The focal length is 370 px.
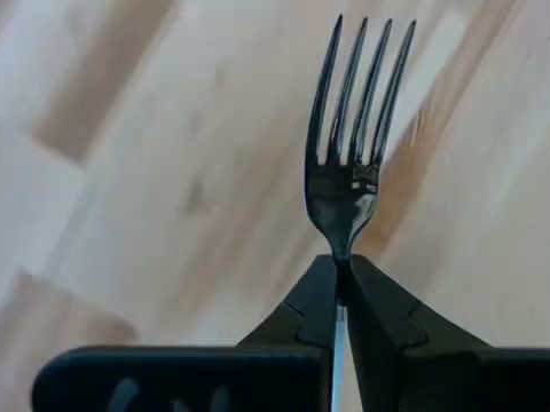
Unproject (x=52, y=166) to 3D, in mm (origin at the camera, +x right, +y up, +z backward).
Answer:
(-70, 12, -124)

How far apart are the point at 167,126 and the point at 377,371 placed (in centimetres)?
9.5

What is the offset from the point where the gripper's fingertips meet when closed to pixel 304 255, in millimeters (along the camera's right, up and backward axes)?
(-10, 3, -17)

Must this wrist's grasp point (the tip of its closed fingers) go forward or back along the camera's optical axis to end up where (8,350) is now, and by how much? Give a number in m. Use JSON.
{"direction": "forward", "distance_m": 0.019}

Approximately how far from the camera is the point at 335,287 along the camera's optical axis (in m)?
0.082

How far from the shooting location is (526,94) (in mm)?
121

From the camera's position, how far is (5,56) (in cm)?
12.2

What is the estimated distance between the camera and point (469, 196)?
0.124m

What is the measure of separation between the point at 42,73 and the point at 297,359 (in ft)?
0.418

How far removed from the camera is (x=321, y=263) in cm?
9.8

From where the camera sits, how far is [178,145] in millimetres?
123

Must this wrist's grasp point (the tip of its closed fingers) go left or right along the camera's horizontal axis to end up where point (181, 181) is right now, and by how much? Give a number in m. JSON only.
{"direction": "left", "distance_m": 0.050}

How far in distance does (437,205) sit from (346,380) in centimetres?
6.9

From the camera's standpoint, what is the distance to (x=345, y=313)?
91 millimetres

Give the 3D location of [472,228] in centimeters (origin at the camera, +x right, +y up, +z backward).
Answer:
(7.0, -0.8, -12.4)

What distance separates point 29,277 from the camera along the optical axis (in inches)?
4.96

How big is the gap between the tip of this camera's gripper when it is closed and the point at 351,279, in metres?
0.021

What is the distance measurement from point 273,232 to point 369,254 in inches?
1.33

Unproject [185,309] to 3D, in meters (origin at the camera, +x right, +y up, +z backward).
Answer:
(-0.030, -0.035, -0.126)

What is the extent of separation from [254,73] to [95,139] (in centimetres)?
5.5

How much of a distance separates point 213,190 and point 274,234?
0.080 ft

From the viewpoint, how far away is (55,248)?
125 mm
